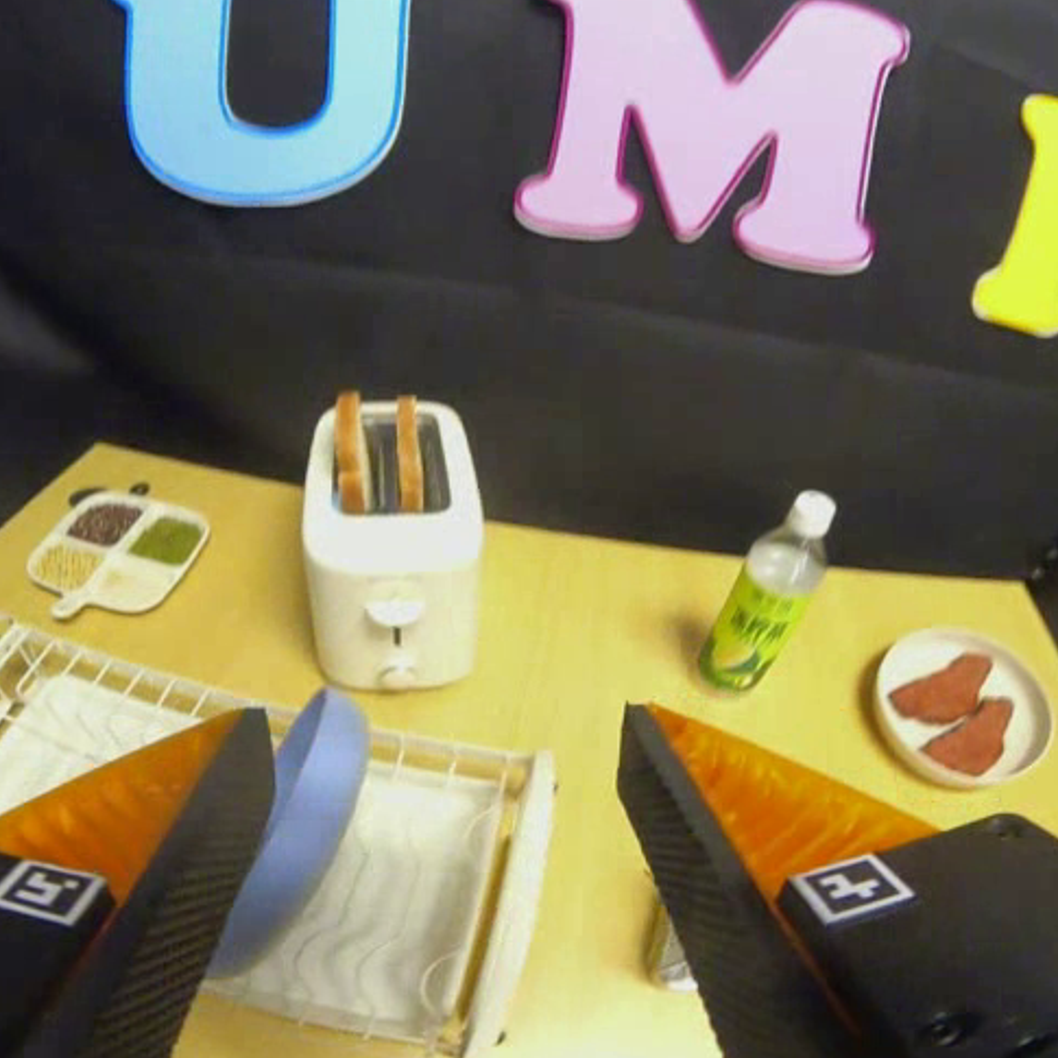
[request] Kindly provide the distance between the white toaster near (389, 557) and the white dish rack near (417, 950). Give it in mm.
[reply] 281 millimeters
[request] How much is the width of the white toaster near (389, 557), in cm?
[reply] 11.0 centimeters
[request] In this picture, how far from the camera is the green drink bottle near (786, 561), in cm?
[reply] 44.5 centimeters
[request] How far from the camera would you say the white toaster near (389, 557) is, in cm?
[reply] 42.8 centimeters
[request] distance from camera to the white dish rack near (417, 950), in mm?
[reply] 300 millimeters
